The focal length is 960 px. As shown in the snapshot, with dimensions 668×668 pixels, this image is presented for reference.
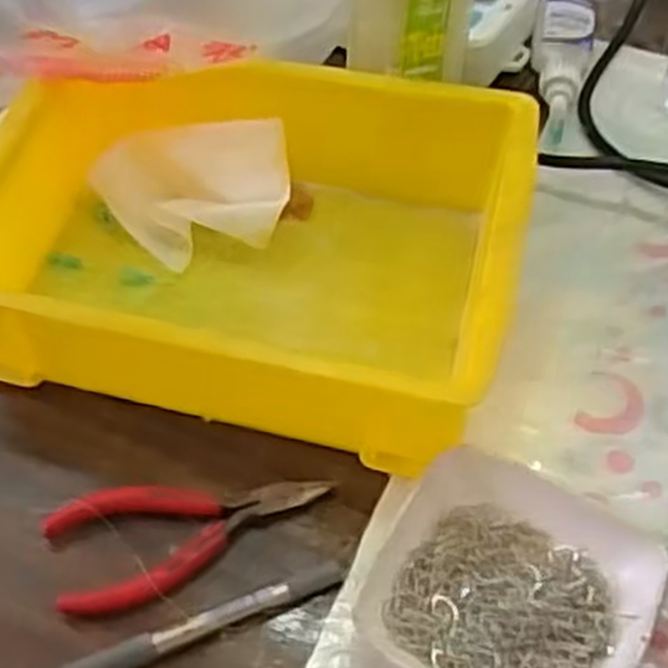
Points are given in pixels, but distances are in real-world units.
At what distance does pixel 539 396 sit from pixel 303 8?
0.703 feet

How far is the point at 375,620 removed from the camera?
14.53 inches

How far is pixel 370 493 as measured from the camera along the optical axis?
0.399 m

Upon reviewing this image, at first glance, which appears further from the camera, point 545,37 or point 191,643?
point 545,37

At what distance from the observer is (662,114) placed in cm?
56.2

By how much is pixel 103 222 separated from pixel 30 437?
131 millimetres

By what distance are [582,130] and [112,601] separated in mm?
355

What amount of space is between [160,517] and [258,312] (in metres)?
0.119

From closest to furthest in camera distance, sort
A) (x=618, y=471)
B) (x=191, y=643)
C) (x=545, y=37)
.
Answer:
(x=191, y=643), (x=618, y=471), (x=545, y=37)

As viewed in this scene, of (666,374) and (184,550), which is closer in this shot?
(184,550)

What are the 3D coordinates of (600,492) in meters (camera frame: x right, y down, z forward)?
(0.112, 0.067, 0.420)

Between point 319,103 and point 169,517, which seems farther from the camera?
point 319,103

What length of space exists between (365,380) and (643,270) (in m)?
0.172

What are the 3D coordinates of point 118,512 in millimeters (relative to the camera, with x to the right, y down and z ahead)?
(-90, 74, 394)

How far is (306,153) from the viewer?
49.5 centimetres

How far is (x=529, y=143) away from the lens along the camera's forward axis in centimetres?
44.0

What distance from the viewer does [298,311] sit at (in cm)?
47.1

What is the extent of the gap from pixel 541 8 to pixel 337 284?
0.223 metres

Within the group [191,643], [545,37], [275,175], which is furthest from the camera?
[545,37]

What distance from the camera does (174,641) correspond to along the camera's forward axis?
0.361m

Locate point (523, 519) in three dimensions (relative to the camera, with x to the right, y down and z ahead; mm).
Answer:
(76, 75, 401)

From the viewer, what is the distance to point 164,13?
1.302 ft

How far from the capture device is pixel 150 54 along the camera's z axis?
0.439 metres
